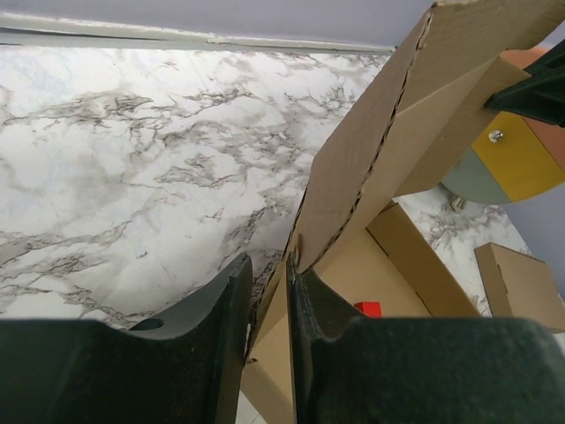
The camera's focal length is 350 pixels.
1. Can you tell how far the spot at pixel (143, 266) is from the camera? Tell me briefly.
The distance from the camera to the spot at pixel (143, 266) is 11.7 in.
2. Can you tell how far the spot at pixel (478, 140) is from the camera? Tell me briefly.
The distance from the camera to the spot at pixel (478, 140) is 21.5 in.
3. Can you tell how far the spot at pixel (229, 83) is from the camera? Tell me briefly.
The distance from the camera to the spot at pixel (229, 83) is 17.9 in.
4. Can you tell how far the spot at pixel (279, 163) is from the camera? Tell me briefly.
The distance from the camera to the spot at pixel (279, 163) is 17.4 in.
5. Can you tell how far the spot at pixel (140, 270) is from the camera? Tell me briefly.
The distance from the camera to the spot at pixel (140, 270) is 11.6 in.
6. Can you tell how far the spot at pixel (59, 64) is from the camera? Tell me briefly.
The distance from the camera to the spot at pixel (59, 64) is 13.2 in.
